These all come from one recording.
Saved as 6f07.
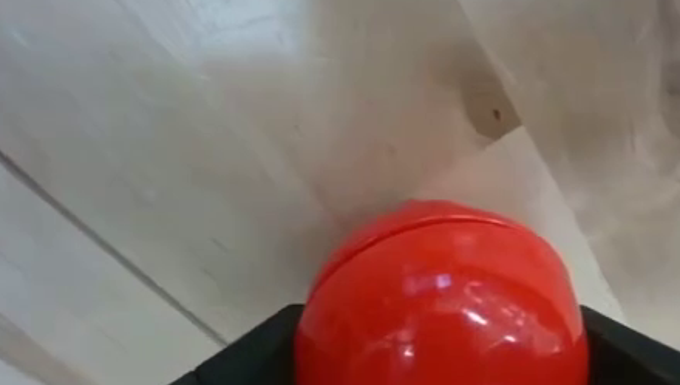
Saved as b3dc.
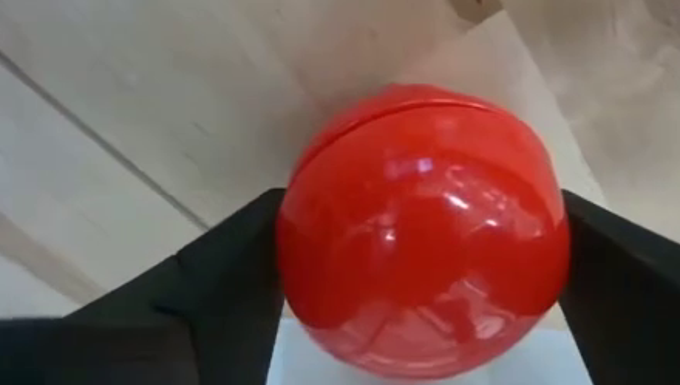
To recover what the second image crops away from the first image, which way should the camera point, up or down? up
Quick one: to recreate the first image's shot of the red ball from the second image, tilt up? yes
